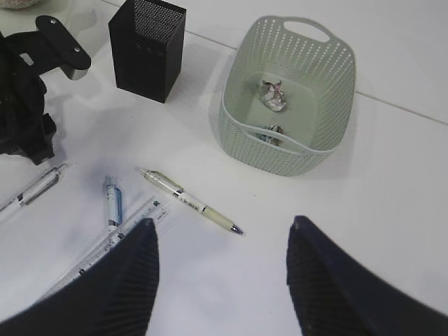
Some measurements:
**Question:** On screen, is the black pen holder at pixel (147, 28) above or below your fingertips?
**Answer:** above

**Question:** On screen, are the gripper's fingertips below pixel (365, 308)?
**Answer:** no

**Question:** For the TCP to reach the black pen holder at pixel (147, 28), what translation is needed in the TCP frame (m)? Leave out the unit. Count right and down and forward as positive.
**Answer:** [-0.093, -0.035, 0.402]

